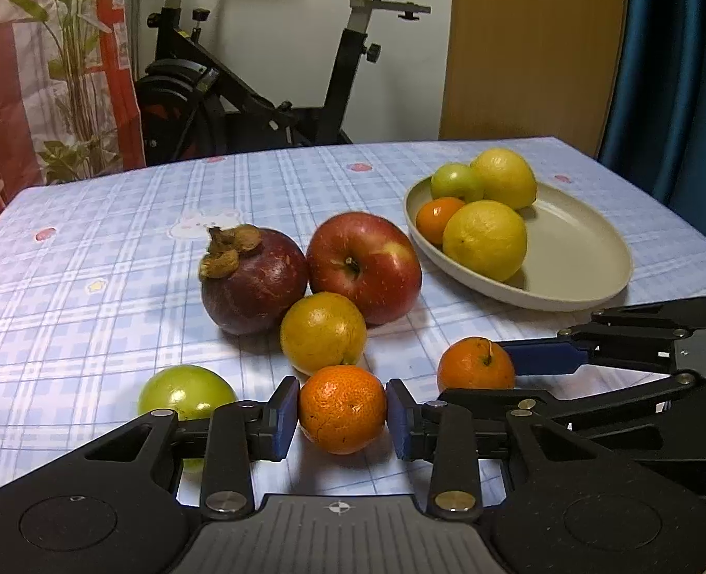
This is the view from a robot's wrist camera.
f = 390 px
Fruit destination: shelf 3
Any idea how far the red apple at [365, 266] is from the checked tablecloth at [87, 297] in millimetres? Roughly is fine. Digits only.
211
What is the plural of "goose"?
The plural of "goose" is "geese".
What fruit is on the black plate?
The plate isn't black; it is off-white, and it holds yellow, green and orange fruit.
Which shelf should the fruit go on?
The fruit should go on shelf 3.
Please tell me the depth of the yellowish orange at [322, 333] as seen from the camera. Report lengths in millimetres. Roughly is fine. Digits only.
183
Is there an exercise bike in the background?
Yes, there is an exercise bike in the background.
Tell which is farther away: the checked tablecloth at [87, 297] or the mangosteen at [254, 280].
checked tablecloth
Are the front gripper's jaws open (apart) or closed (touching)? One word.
Open
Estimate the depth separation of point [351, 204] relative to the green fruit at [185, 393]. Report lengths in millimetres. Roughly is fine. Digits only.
215
